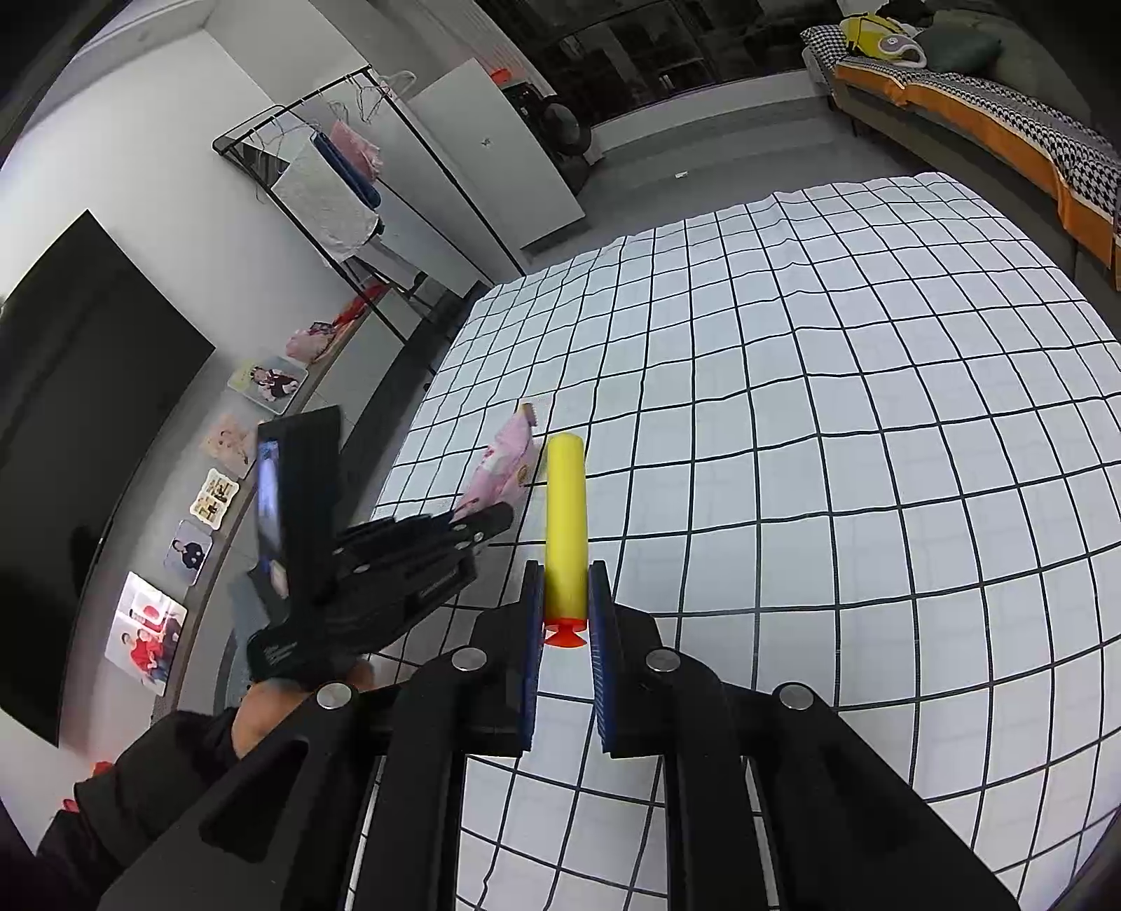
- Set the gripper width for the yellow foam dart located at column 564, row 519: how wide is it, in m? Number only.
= 0.013
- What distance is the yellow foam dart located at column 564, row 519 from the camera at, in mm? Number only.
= 131
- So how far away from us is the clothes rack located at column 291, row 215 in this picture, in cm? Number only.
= 91.3
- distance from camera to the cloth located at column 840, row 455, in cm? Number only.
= 19.7
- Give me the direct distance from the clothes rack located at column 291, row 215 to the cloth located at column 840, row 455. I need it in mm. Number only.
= 1425
